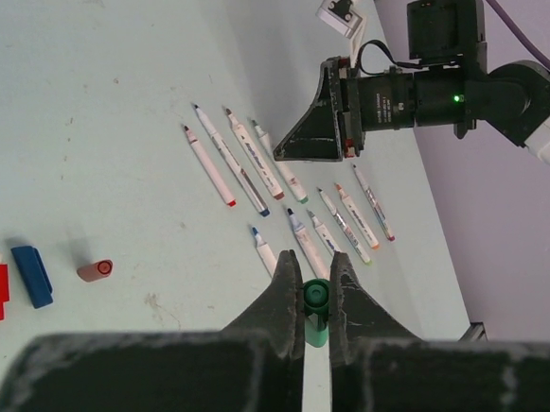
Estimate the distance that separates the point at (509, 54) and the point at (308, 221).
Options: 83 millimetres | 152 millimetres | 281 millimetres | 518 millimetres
518 millimetres
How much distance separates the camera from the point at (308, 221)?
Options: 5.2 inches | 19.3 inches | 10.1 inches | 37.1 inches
19.3 inches
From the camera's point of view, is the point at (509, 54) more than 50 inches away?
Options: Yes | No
No
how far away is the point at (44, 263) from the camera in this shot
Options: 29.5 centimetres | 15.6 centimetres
29.5 centimetres
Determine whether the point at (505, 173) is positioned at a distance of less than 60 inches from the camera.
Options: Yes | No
Yes
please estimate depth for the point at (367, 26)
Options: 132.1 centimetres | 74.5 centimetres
74.5 centimetres
